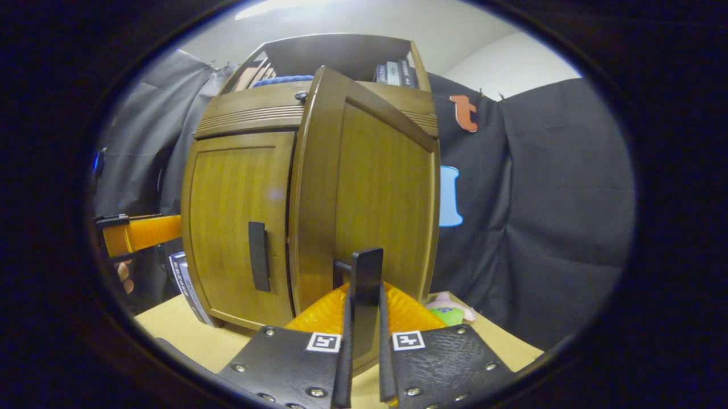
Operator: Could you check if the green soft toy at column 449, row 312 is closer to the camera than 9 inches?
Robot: Nope
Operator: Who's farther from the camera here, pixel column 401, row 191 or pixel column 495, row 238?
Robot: Pixel column 495, row 238
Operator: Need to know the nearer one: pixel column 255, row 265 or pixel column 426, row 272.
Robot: Pixel column 255, row 265
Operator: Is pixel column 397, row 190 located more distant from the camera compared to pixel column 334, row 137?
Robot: Yep
